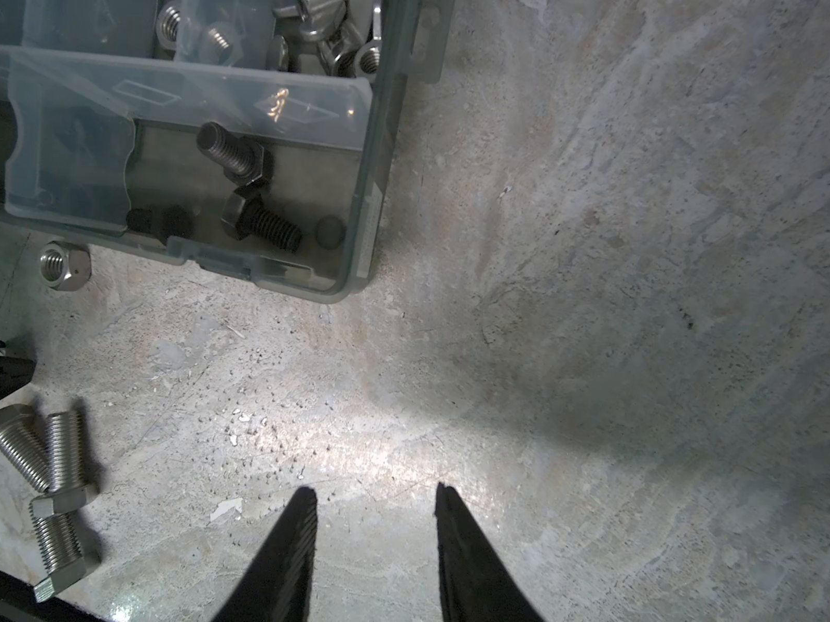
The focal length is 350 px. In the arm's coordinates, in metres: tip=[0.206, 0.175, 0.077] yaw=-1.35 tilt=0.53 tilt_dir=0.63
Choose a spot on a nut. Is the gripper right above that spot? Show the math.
Nut: pixel (66, 266)
Where the gripper would land: (403, 422)
Error right in the image ≈ -0.185 m
Error up in the image ≈ 0.073 m
Image right, in the arm's axes = (cos(yaw), sin(yaw)) = (cos(-1.35), sin(-1.35)) = (0.219, -0.976)
Image up, in the arm's axes = (-sin(yaw), cos(yaw)) = (0.976, 0.219)
Move = error right * image right + error up * image up = -0.185 * (0.219, -0.976) + 0.073 * (0.976, 0.219) = (0.031, 0.197) m
New position = tip + move = (0.206, 0.175) + (0.031, 0.197) = (0.237, 0.372) m
Distance to move = sqrt(0.031^2 + 0.197^2) = 0.199 m
Lined up (within 0.02 m)? 0.199 >= 0.02, so no
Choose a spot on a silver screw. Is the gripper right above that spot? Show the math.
Silver screw: pixel (4, 433)
Where the gripper would land: (403, 422)
Error right in the image ≈ -0.225 m
Error up in the image ≈ -0.014 m
Image right, in the arm's axes = (cos(yaw), sin(yaw)) = (cos(-1.35), sin(-1.35)) = (0.219, -0.976)
Image up, in the arm's axes = (-sin(yaw), cos(yaw)) = (0.976, 0.219)
Move = error right * image right + error up * image up = -0.225 * (0.219, -0.976) + (-0.014) * (0.976, 0.219) = (-0.063, 0.217) m
New position = tip + move = (0.206, 0.175) + (-0.063, 0.217) = (0.143, 0.392) m
Distance to move = sqrt((-0.063)^2 + 0.217^2) = 0.226 m
Lined up (within 0.02 m)? 0.226 >= 0.02, so no
